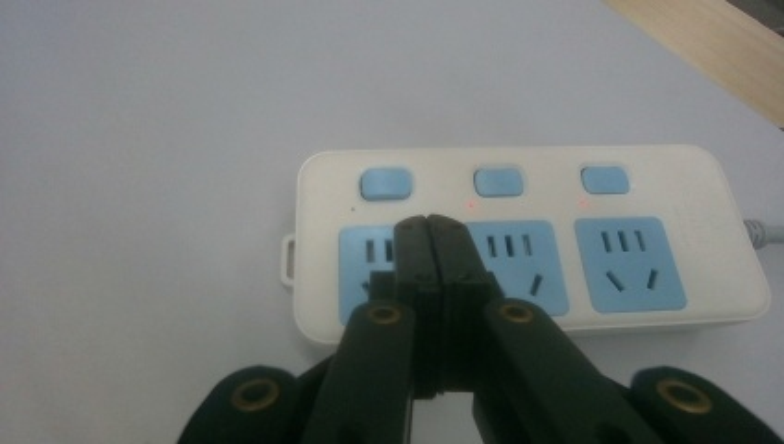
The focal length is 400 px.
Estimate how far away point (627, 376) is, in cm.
15.8
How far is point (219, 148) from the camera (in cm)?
18.3
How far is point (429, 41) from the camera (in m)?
0.214
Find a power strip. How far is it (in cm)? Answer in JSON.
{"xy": [605, 224], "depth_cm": 14.7}
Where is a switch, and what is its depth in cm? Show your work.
Pixel: (385, 182)
Edges: (361, 184), (411, 184)
Apparent span = 411 - 361 = 50 px
True span ≈ 1.8 cm
Distance = focal length * true span / apparent span = 400 * 1.8 / 50 = 14.4 cm
